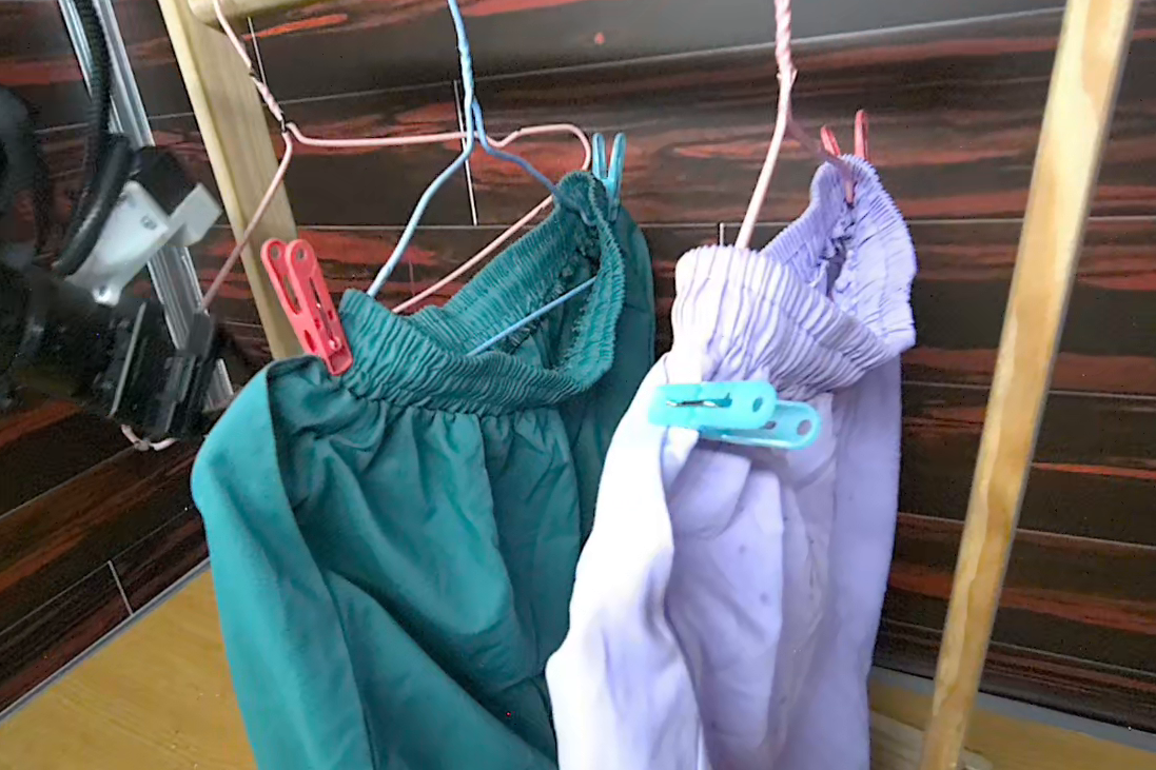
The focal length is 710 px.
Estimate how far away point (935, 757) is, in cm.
35.6
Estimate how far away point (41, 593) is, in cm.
81.5
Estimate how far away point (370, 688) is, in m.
0.345
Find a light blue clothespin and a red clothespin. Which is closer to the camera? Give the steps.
Light blue clothespin: at (728, 411), depth ≈ 20.1 cm
Red clothespin: at (286, 258), depth ≈ 28.9 cm
Comparison: 20.1 < 28.9
Closer: light blue clothespin
